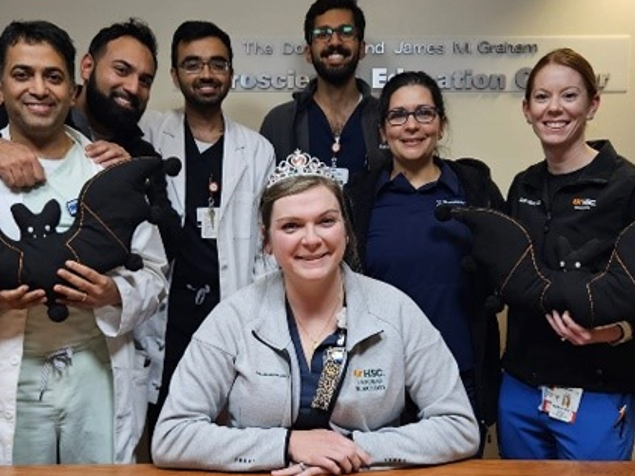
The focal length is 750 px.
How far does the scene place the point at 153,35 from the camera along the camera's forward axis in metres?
2.96

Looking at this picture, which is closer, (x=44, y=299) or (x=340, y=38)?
(x=44, y=299)

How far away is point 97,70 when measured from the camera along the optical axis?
2531mm

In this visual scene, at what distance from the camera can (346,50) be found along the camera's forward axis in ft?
9.08

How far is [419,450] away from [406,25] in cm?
208

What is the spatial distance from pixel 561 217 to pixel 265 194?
0.84 meters

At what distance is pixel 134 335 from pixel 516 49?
6.62 feet

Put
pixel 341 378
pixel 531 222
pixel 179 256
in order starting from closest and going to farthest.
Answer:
1. pixel 341 378
2. pixel 531 222
3. pixel 179 256

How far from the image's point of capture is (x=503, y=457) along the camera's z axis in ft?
7.35

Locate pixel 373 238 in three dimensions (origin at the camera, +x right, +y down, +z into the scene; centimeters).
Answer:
(17, 0, 231)

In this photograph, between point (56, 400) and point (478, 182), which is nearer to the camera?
point (56, 400)

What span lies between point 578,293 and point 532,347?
29 centimetres

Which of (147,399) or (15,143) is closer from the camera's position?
(15,143)

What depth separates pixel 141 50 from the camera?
8.34ft

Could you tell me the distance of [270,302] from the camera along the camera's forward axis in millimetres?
1845

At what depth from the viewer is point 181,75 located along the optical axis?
266 centimetres

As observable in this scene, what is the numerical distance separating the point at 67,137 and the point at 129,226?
379mm

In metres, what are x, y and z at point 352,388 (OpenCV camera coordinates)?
(0.08, 0.36, 1.77)

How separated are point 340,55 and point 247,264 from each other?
0.85 metres

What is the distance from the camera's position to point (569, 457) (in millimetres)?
2077

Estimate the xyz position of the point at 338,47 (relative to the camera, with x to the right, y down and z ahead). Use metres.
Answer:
(0.08, -0.70, 2.77)

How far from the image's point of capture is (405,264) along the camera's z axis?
7.37 feet

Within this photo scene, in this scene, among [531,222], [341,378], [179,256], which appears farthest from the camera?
[179,256]
